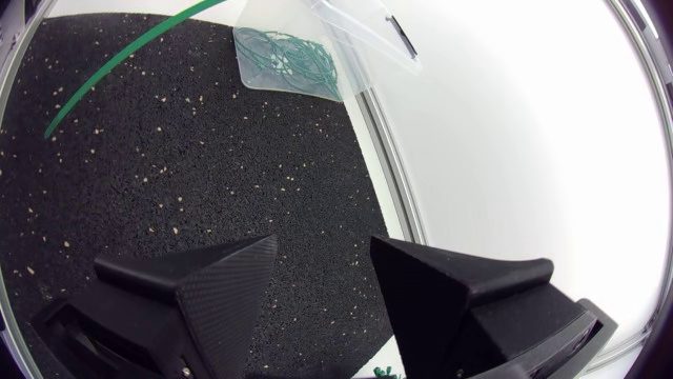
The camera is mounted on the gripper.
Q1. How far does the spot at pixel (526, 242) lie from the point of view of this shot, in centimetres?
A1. That's 35.6 centimetres.

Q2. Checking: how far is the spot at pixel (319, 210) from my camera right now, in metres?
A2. Close to 0.340 metres.

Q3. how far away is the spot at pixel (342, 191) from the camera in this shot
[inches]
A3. It's about 15.3 inches away.

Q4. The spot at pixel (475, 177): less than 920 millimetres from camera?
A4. yes

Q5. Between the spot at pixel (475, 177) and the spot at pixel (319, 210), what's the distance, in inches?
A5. I get 13.3 inches.

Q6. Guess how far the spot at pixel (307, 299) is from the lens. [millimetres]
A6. Roughly 276 millimetres.

